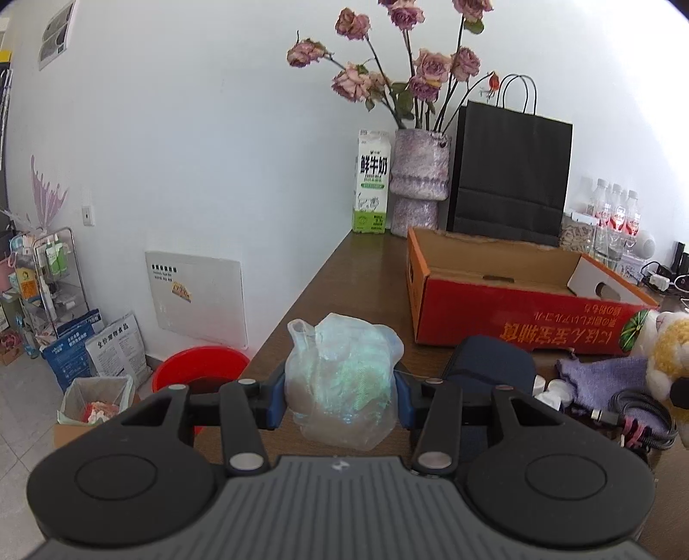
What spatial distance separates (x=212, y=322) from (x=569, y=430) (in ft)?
3.729

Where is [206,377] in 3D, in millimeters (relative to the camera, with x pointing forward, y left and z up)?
(1022, 473, -311)

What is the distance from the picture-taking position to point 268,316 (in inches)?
39.85

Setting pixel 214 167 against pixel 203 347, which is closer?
pixel 214 167

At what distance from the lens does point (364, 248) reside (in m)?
0.617

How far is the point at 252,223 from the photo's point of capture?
89.8 centimetres

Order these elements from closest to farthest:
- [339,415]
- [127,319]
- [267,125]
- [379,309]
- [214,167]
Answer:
[339,415], [379,309], [267,125], [214,167], [127,319]

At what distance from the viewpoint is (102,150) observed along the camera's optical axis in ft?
2.990

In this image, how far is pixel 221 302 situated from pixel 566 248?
102.3 cm

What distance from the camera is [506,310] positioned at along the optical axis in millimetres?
282

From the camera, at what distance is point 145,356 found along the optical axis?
124.4 centimetres

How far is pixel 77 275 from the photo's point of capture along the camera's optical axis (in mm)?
1170

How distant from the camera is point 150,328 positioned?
1.186 m

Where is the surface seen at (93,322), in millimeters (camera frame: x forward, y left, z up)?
(1141, 1134, -156)

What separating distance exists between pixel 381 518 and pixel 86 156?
1508mm

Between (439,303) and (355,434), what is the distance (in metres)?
0.191

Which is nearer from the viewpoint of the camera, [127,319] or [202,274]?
[202,274]

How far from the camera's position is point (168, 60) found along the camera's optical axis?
2.398ft

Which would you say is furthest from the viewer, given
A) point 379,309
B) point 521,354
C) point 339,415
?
point 379,309

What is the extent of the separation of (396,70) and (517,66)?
31.4 cm

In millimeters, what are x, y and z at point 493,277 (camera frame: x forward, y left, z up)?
(500, -254, 18)

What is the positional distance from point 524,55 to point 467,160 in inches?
14.59

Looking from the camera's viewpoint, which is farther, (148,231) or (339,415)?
(148,231)
